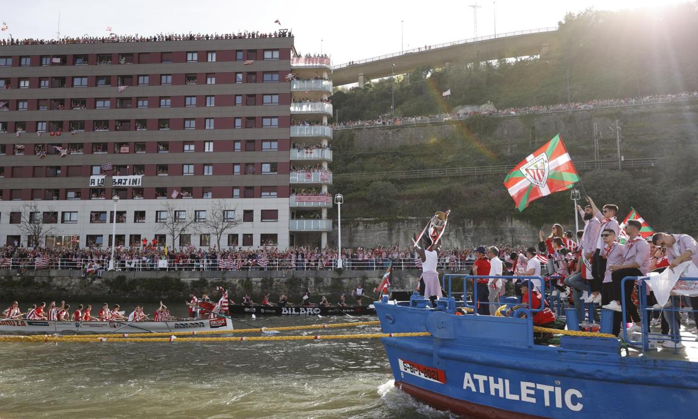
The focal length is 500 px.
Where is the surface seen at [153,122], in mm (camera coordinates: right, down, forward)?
(-20491, -9131, 52219)

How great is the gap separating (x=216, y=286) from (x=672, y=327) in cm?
3435

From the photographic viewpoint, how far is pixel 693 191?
45.6 meters

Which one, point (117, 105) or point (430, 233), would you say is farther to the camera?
point (117, 105)

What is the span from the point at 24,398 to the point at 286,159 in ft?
127

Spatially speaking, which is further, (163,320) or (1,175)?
(1,175)

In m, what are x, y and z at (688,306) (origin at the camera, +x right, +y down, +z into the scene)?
(8.06, 2.31, 11.80)

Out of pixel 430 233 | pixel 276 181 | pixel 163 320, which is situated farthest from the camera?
pixel 276 181

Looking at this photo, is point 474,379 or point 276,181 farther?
point 276,181

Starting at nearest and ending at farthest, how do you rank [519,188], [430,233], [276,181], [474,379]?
[474,379] → [430,233] → [519,188] → [276,181]

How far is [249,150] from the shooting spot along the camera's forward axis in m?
51.0

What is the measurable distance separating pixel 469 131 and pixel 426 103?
15312 millimetres

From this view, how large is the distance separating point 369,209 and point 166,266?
24.3 meters

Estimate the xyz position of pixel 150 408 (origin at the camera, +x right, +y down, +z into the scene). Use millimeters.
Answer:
(-4857, 4871, 12195)

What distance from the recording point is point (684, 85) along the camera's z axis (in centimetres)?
6488

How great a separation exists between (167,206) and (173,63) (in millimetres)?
15390

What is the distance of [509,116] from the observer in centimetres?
6494

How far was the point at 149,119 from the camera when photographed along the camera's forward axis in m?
52.2

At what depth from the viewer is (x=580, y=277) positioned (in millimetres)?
9922

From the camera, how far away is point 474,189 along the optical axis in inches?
2160

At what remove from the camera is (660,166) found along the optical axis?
52250mm

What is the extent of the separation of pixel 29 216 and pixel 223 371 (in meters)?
46.0

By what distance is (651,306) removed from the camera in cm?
1012
